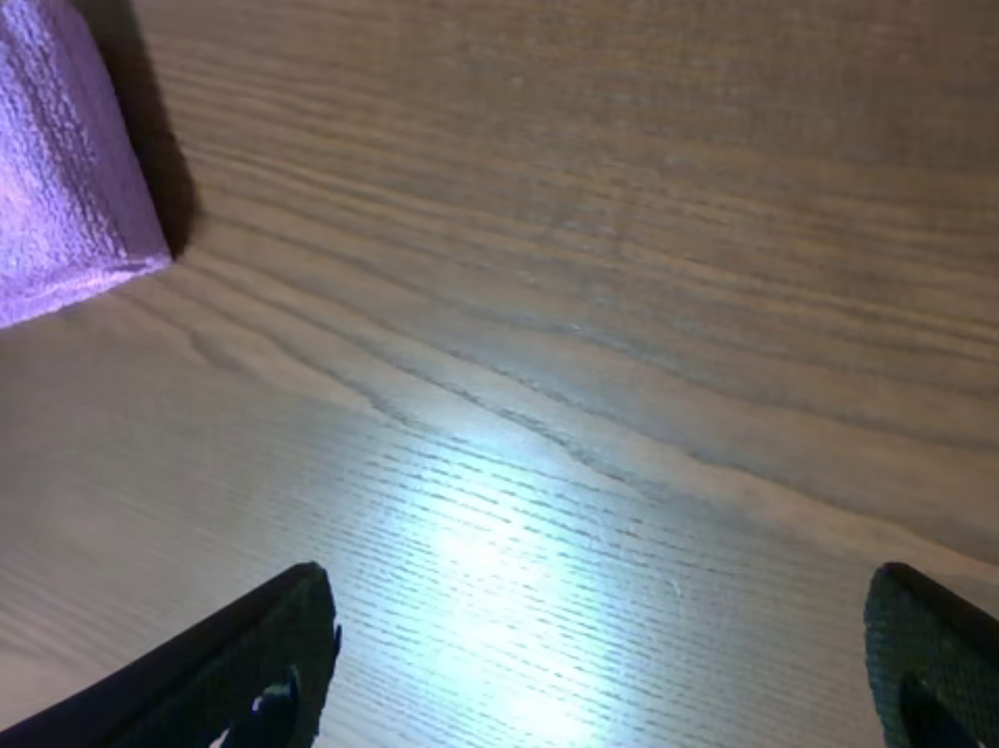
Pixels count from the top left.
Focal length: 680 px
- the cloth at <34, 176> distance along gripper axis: 185 mm
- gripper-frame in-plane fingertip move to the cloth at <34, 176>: left by 209 mm; up by 33 mm
